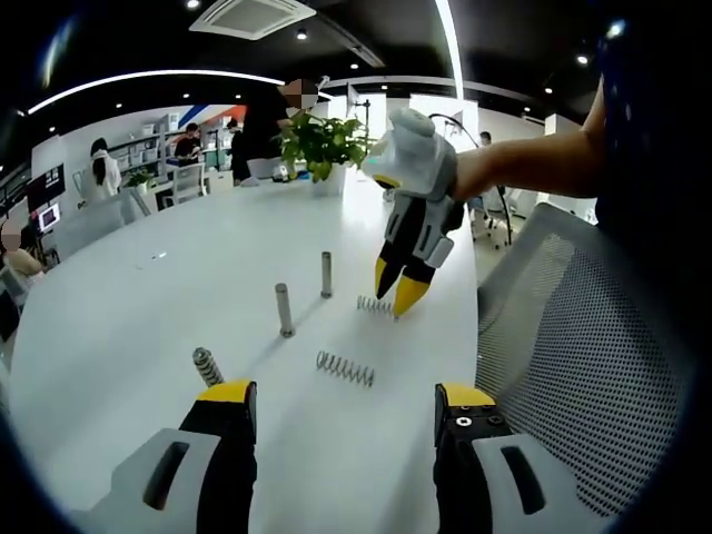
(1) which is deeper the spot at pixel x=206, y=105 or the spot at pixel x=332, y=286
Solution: spot at pixel x=206, y=105
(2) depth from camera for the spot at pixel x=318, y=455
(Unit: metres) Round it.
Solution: 0.13
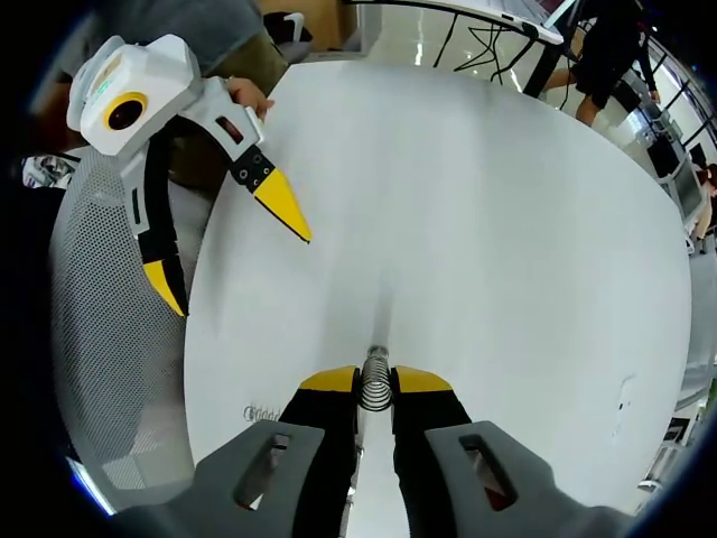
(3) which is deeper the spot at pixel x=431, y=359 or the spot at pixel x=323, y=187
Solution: spot at pixel x=323, y=187
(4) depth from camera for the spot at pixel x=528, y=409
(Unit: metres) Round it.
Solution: 0.16
